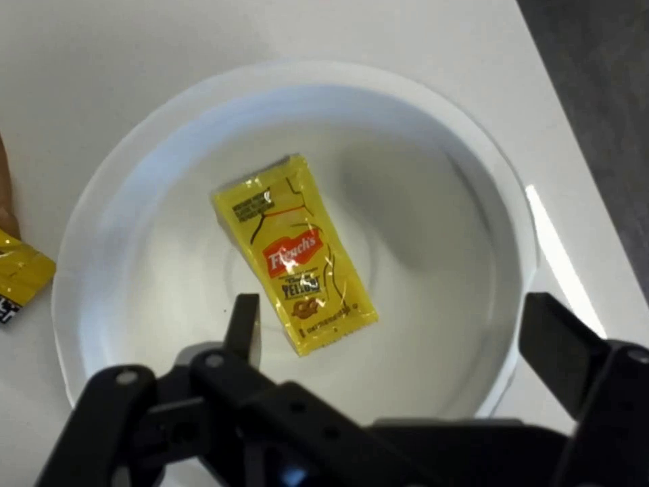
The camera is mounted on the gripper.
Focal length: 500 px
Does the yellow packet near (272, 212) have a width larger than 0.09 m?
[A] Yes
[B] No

B

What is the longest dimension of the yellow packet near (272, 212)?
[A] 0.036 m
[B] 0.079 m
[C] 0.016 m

B

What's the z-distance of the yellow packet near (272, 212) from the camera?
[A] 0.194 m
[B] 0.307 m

A

